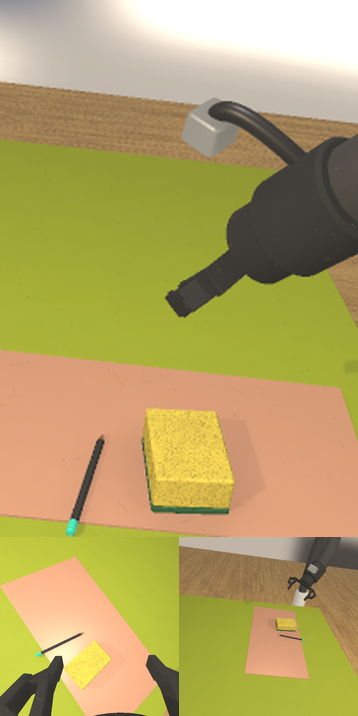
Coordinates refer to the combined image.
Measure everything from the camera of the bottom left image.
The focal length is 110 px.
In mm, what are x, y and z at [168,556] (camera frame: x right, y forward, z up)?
(345, 490, 305)

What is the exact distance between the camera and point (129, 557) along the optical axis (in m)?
0.44

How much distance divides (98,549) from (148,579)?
21.6 centimetres

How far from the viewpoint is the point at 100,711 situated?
26.3cm

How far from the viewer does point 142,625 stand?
0.36 meters

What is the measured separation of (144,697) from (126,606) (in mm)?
268

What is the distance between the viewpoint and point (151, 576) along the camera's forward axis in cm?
43.5

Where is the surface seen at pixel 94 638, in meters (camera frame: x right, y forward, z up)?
(0.015, 0.317, -0.034)

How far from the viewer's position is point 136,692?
29.1 centimetres

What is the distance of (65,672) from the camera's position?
0.28 m

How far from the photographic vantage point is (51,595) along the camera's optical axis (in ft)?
1.10

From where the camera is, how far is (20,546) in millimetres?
370

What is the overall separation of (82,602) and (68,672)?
0.654ft
